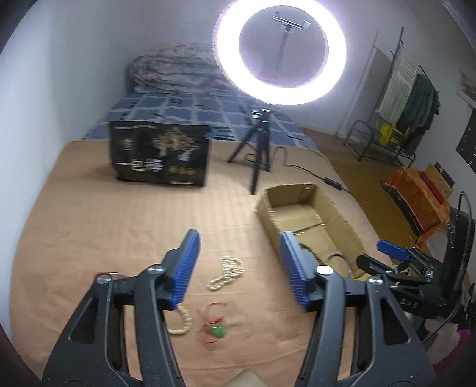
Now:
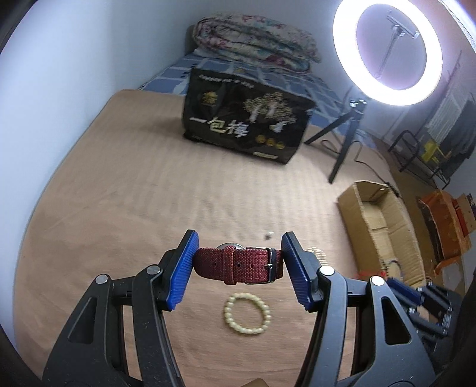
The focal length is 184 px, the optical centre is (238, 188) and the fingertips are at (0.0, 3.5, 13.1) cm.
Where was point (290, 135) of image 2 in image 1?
[197, 161]
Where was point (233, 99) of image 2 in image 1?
[144, 141]
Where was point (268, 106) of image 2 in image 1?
[170, 140]
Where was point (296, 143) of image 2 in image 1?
[203, 167]
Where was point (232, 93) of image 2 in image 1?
[141, 137]
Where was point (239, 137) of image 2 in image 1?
[156, 172]
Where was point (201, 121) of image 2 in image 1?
[124, 164]
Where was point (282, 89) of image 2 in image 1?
[181, 123]
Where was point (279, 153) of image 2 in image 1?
[193, 178]
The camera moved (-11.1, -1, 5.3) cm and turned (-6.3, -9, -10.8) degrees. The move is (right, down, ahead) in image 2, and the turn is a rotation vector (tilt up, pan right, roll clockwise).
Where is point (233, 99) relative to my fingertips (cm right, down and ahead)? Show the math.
In image 1: (144, 141)
Lens distortion: too large to triangulate
Depth by eye ≈ 30.1 cm
Right of the camera ≈ -0.9 cm
Down from the camera ≈ -15.8 cm
Offset = (right, down, depth) − fingertips = (-0.9, -15.8, 30.1) − (0.0, 3.5, 13.1) = (-0.9, -19.3, 17.0) cm
Would the fingertips close on that exact spot? no
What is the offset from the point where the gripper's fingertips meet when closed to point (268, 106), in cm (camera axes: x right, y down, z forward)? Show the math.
In image 1: (170, 140)
Lens distortion: too large to triangulate
Depth by eye ≈ 30.3 cm
Right of the camera ≈ 5.3 cm
Down from the camera ≈ -14.7 cm
Offset = (right, down, depth) − fingertips = (5.3, -14.7, 30.3) − (0.0, 3.5, 13.1) = (5.3, -18.2, 17.2) cm
Would the fingertips close on that exact spot? no
